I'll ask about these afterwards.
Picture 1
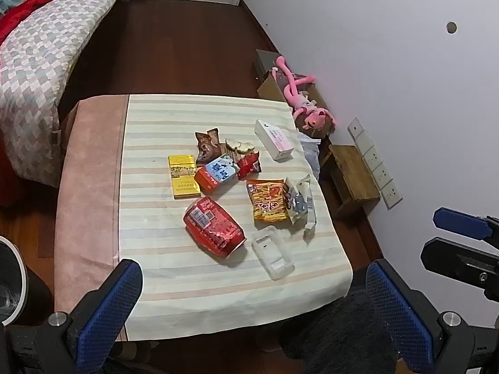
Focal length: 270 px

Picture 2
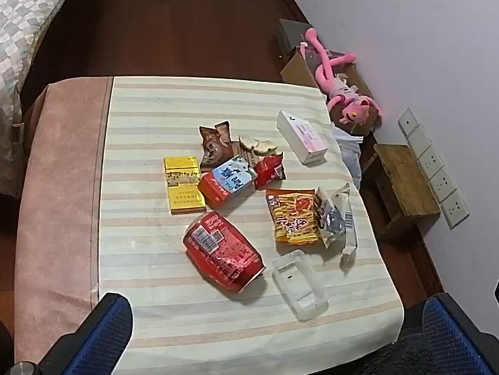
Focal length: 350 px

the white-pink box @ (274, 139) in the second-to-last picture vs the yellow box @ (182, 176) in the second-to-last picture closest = yellow box
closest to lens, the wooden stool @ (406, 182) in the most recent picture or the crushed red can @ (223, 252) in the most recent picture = crushed red can
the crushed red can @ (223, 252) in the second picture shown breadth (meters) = 0.107
